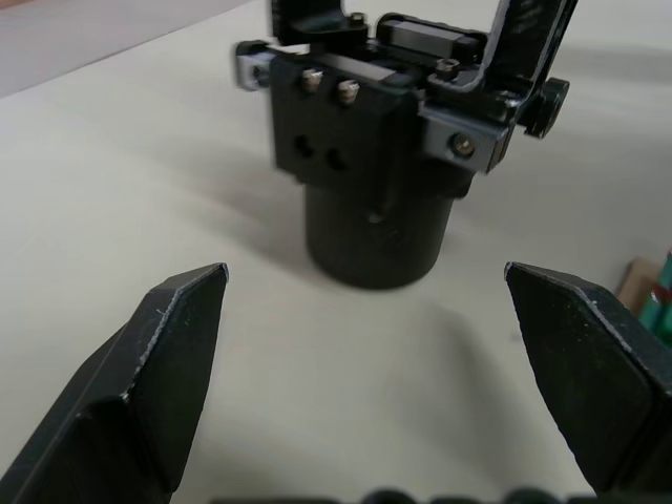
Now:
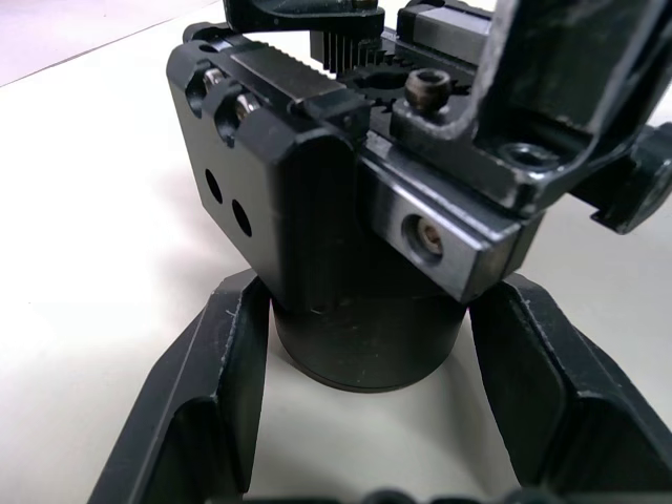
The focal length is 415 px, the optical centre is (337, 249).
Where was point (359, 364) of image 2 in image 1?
[381, 267]
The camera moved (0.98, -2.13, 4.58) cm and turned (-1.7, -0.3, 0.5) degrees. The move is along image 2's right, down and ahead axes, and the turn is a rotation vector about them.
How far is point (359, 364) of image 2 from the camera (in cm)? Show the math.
Match in image 1: (381, 267)
Lens distortion: small
Without the rotation = (381, 267) rotated by (1.7, 0.3, -0.5) degrees = (383, 254)
Shift in y = 254 - 364 = -110 px
Pixels from centre = 254 - 249 = 5 px
Depth = (focal length × move down - pixels from centre × move ahead) / shift = (415 × (-2.13) - 5 × 4.58) / (-110) = (-883.95 - 22.9) / (-110) = -906.85 / (-110) = 8.2 cm
